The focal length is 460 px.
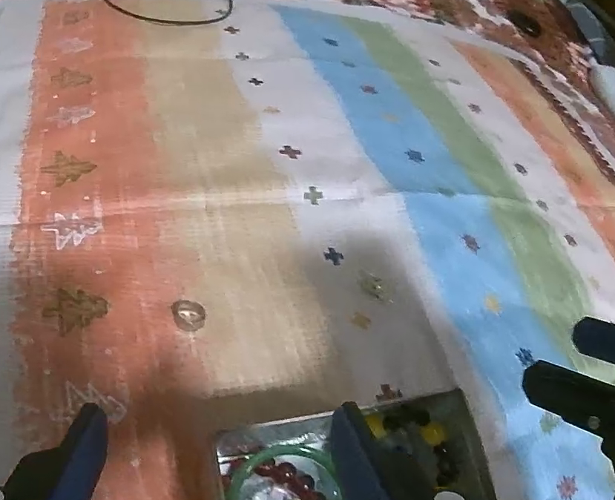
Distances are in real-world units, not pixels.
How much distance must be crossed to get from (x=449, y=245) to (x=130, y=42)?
0.395 metres

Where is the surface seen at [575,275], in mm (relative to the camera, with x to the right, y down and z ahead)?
(304, 19, 450)

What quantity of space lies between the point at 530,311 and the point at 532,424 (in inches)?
4.49

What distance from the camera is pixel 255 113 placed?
16.76 inches

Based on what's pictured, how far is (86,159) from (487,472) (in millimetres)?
355

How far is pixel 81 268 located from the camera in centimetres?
27.0

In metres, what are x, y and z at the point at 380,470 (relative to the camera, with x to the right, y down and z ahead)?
(0.017, 0.045, 0.087)

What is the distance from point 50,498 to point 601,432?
167 millimetres

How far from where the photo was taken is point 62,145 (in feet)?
1.083

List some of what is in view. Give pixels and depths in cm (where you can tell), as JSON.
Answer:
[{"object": "small pale trinket", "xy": [372, 283], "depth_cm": 34.2}, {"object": "striped cloth", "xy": [210, 167], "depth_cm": 36.3}, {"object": "clear round ring", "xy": [188, 316]}, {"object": "green bangle", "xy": [279, 450]}]

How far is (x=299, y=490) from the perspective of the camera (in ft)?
0.756

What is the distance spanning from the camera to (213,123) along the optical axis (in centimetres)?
39.9

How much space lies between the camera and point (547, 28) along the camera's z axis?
948mm

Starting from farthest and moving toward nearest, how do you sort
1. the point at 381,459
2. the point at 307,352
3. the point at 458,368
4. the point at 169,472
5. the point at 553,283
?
the point at 553,283
the point at 458,368
the point at 307,352
the point at 169,472
the point at 381,459

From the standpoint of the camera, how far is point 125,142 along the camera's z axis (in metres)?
0.353

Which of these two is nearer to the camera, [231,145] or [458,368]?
[458,368]

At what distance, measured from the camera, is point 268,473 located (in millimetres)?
230
